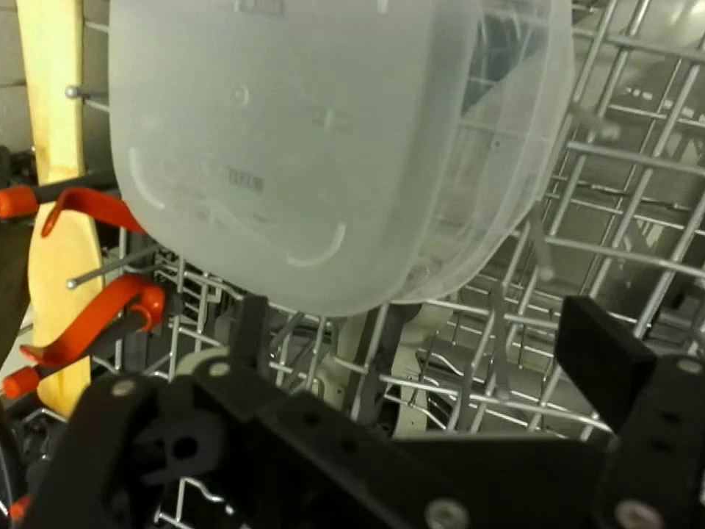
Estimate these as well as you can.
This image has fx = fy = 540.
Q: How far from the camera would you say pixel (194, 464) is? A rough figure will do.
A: Around 4 inches.
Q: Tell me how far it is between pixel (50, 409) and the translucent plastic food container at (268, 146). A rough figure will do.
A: Around 13 inches.
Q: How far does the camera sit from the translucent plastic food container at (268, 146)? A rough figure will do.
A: Around 7 inches.
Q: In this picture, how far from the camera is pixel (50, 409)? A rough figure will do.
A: Around 15 inches.
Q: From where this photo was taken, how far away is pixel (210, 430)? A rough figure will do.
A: Around 4 inches.
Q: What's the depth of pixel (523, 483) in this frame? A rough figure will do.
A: Around 3 inches.
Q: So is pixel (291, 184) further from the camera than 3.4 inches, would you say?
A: Yes.
